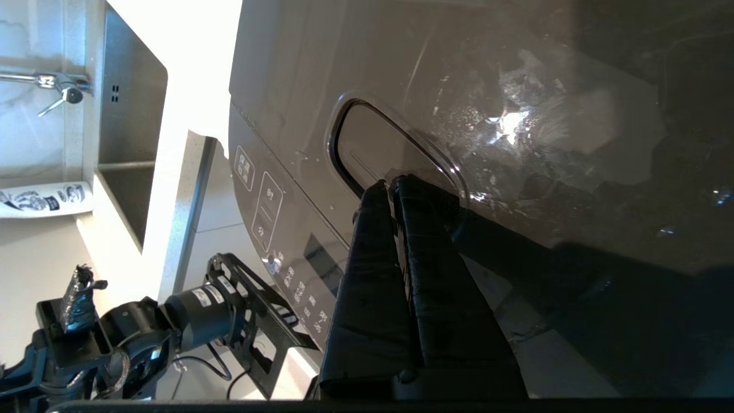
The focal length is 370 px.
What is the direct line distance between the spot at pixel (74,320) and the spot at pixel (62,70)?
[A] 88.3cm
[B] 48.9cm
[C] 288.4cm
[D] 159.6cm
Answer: [A]
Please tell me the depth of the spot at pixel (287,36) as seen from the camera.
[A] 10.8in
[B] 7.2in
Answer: [B]
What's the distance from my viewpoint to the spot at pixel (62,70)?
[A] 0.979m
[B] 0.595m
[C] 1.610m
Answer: [A]
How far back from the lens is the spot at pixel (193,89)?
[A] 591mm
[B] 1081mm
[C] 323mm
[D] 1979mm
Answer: [A]
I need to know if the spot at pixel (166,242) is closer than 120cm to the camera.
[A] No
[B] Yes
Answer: [B]
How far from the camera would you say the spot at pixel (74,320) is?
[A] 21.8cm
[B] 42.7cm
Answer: [B]
